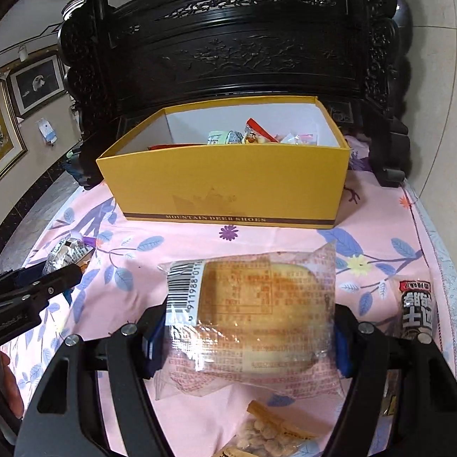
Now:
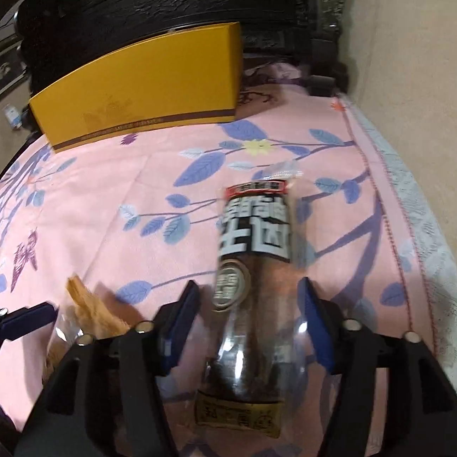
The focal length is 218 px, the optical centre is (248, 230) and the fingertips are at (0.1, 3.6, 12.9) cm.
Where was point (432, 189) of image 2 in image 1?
out of view
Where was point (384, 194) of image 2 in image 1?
[440, 303]
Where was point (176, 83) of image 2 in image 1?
[287, 193]
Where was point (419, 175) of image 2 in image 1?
out of view
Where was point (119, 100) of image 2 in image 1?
[222, 195]
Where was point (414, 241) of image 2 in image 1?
[453, 339]
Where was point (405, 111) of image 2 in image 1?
out of view
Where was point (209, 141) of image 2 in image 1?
[318, 255]
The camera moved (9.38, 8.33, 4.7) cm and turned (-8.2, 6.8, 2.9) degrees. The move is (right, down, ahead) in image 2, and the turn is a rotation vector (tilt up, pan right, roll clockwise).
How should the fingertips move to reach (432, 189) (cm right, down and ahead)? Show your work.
Match in image 1: out of view, so can't triangulate
Depth: about 15.0 cm
Right of the camera: about 17.5 cm
Down from the camera: about -3.9 cm
Offset = (right, down, depth) - fingertips = (17.5, -3.9, 15.0) - (0.1, 3.6, 12.9) = (17.4, -7.5, 2.1) cm
Would closing now pinch that exact spot? no
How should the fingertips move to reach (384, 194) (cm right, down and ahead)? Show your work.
Match in image 1: (440, 303)
Lens distortion: too large to triangulate
Depth: about 16.6 cm
Right of the camera: about 12.1 cm
Down from the camera: about -3.2 cm
Offset = (right, down, depth) - fingertips = (12.1, -3.2, 16.6) - (0.1, 3.6, 12.9) = (12.0, -6.8, 3.7) cm
Would closing now pinch that exact spot? no
